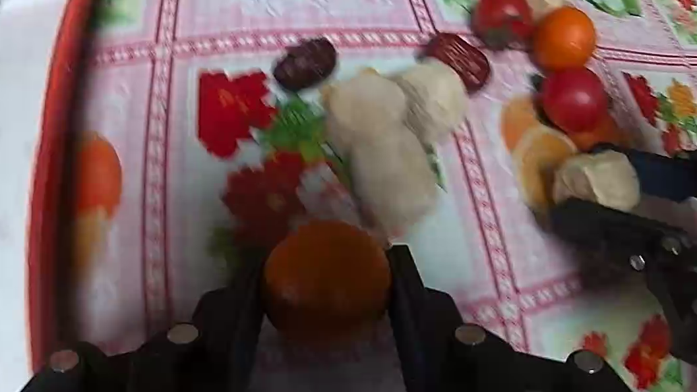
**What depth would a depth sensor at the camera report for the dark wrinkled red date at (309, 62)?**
The depth is 14.8 cm.

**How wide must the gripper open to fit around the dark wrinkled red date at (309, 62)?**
1.7 cm wide.

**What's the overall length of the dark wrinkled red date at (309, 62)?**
I'd put the dark wrinkled red date at (309, 62) at 2.5 cm.

